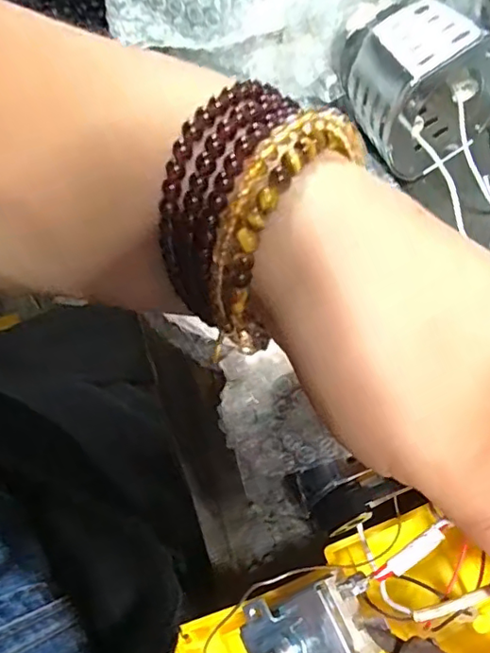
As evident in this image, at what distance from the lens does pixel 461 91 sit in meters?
0.24

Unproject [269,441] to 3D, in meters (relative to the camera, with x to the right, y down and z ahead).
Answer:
(0.010, 0.040, 0.176)

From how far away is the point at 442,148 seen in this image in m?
0.26

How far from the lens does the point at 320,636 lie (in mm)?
149

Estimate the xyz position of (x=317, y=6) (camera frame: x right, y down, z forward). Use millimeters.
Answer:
(34, -122, 246)

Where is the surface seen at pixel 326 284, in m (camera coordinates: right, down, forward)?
(0.018, -0.007, 0.111)

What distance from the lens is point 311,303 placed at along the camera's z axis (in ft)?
0.37

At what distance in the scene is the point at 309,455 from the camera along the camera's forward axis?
169mm

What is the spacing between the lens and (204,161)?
0.406 ft

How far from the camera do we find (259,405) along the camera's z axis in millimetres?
184

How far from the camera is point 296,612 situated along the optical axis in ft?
0.51

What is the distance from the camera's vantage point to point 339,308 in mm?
109
